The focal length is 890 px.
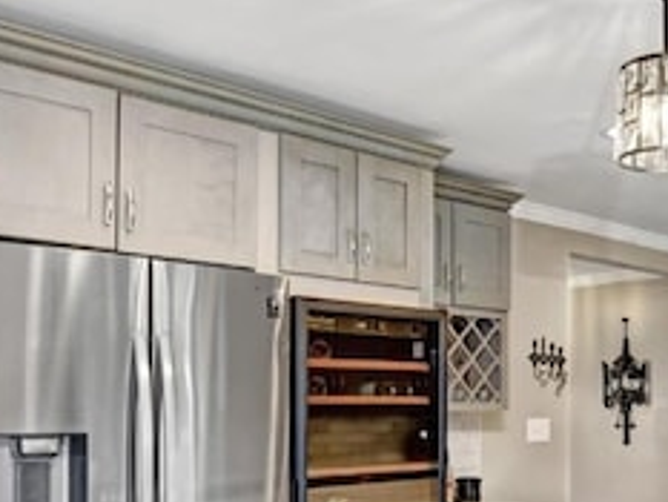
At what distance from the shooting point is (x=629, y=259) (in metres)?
5.35

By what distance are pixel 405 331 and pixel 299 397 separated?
2.03 feet

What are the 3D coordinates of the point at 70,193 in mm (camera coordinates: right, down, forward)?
(-736, -147, 2776)

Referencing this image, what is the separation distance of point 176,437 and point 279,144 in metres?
1.11

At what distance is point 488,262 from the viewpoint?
4.19 m

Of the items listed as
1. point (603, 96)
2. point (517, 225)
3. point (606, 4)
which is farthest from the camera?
point (517, 225)

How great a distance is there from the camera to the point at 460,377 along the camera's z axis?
4092 mm

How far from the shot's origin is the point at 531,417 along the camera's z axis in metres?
4.65

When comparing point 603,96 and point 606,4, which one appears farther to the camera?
point 603,96

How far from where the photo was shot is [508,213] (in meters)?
4.36

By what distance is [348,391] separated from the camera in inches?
132

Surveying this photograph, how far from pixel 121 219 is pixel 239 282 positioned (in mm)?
385

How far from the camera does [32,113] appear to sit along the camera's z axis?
2.75 metres

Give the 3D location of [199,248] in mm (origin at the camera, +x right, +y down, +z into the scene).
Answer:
(-413, 5, 2992)

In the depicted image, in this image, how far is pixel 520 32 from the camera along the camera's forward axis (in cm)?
267

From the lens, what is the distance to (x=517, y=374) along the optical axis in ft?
15.1

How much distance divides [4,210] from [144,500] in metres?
0.88

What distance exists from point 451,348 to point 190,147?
1.63 metres

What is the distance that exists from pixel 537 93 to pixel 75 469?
192 centimetres

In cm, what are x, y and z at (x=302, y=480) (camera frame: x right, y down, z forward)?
(-10, 76, 291)

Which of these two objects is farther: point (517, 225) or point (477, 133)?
point (517, 225)

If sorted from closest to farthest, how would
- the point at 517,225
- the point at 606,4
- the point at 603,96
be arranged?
1. the point at 606,4
2. the point at 603,96
3. the point at 517,225

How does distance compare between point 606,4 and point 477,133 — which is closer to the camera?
point 606,4
